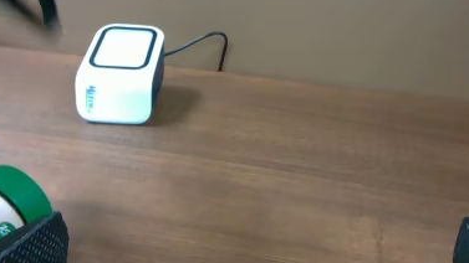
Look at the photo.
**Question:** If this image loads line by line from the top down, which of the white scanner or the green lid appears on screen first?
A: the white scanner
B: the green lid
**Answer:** A

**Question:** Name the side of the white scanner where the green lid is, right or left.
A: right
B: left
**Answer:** B

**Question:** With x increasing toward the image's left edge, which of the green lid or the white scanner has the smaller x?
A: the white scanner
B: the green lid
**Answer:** A

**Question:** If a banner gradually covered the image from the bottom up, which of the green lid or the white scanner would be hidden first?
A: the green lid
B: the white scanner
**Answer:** A

